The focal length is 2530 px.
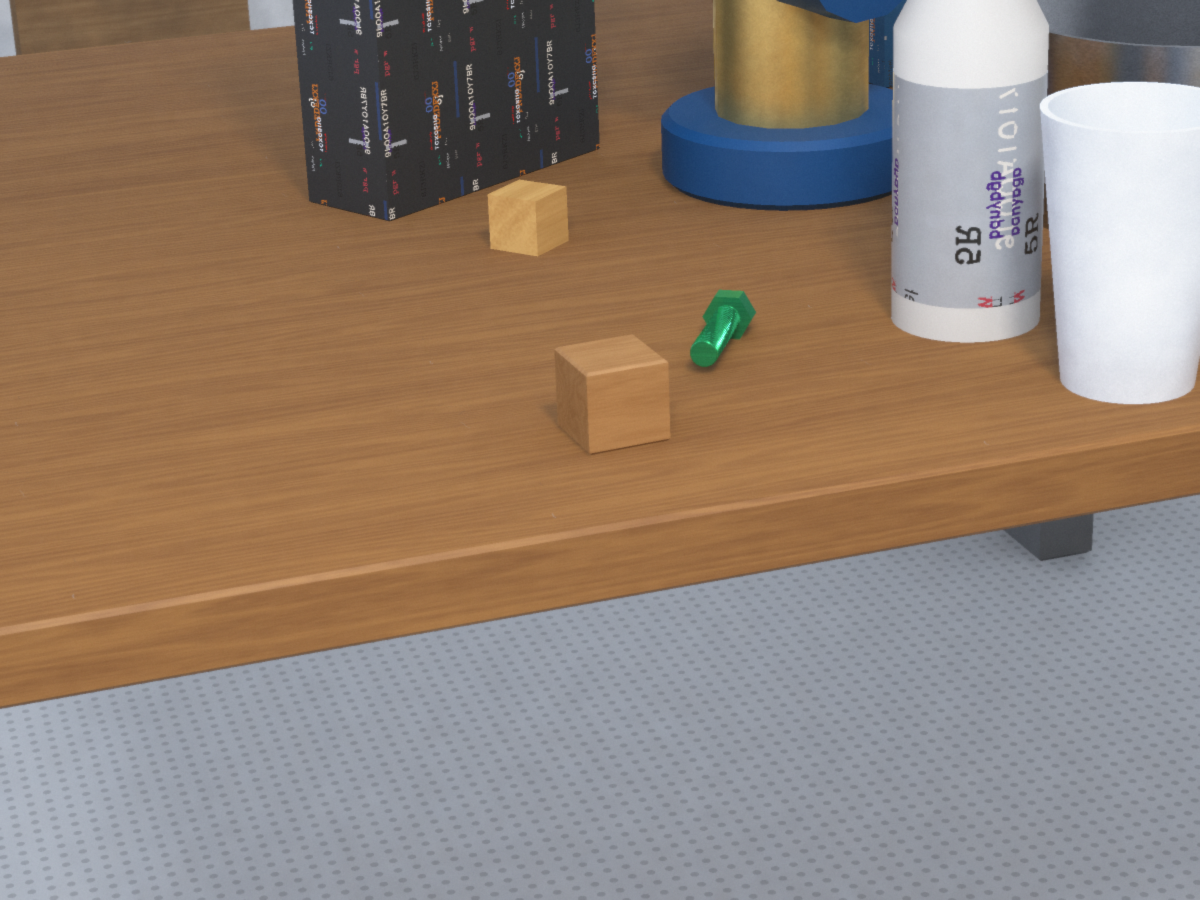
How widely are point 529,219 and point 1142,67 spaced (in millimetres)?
288

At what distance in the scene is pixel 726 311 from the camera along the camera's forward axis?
3.500ft

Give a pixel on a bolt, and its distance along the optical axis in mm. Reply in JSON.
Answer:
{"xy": [721, 325], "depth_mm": 1053}

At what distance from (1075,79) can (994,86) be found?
15.2 centimetres

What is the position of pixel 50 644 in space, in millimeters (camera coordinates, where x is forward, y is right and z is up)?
(851, -185, -65)

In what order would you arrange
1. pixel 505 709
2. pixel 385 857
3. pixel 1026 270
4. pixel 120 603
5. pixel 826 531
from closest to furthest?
pixel 120 603 < pixel 826 531 < pixel 1026 270 < pixel 385 857 < pixel 505 709

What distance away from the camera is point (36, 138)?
1423mm

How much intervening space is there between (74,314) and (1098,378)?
1.500 ft

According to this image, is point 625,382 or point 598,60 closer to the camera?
point 625,382

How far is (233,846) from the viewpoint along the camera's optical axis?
6.927ft

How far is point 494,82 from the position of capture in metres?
1.286

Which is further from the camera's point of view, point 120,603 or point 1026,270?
point 1026,270

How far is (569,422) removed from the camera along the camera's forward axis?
3.213 feet

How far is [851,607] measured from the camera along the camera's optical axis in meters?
2.484

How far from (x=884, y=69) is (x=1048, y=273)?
1.116ft

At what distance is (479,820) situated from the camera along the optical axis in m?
2.136

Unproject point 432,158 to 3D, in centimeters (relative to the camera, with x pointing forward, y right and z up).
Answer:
(126.5, -8.4, 14.5)

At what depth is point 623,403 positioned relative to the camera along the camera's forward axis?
96.2 cm
